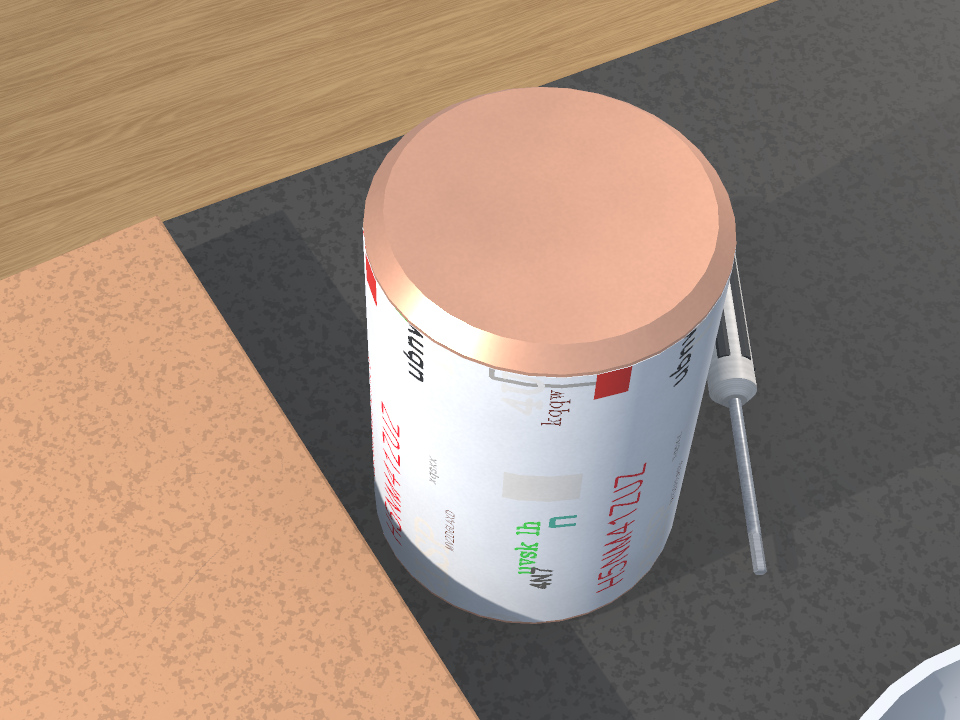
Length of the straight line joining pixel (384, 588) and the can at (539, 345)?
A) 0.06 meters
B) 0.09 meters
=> B
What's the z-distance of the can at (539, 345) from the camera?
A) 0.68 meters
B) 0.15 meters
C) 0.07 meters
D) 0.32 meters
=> D
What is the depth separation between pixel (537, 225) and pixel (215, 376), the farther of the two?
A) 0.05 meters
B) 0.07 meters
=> B
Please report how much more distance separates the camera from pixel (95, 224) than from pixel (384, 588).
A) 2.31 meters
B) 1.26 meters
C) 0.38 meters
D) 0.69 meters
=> B
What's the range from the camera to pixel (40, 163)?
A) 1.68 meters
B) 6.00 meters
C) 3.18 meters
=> A
